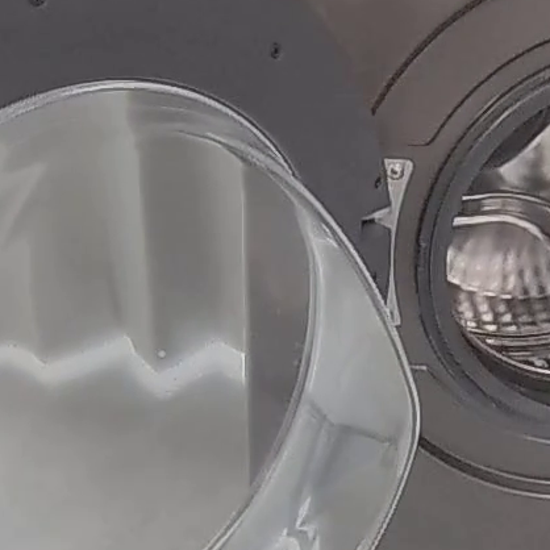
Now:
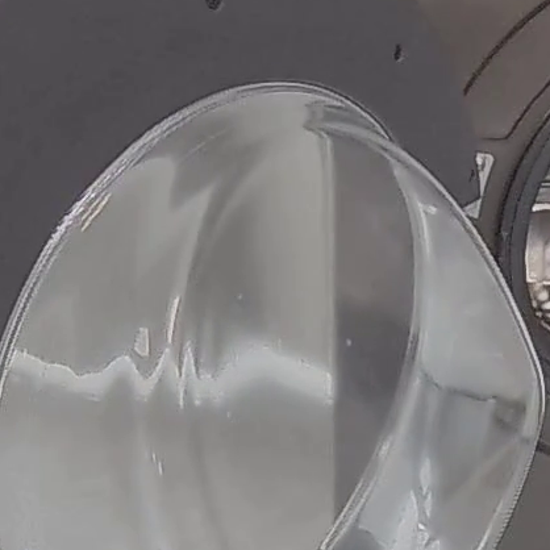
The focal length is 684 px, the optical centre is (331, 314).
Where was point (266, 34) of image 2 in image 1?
[103, 32]
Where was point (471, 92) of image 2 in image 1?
[389, 95]
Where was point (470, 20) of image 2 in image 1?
[389, 20]
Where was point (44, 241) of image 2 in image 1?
out of view
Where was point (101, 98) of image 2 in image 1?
out of view
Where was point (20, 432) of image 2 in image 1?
out of view
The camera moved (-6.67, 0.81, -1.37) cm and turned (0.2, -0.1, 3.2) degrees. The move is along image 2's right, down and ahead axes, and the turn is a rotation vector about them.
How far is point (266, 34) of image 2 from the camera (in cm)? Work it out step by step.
Same point in image 1: (103, 32)
Lens distortion: too large to triangulate
Estimated depth: about 25.7 cm
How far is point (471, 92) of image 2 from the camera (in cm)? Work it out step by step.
Same point in image 1: (389, 95)
Lens distortion: too large to triangulate
Estimated depth: about 47.0 cm
